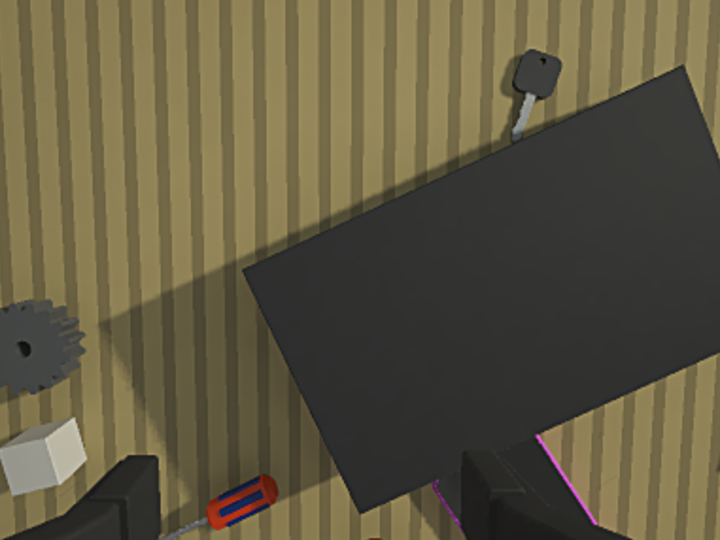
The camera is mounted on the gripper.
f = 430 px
farther from camera (the box at pixel 516,291 vs the surface at 246,431) - the surface at 246,431
depth at the surface at 307,61 - 238 mm
depth at the screwdriver at pixel 233,506 - 237 mm
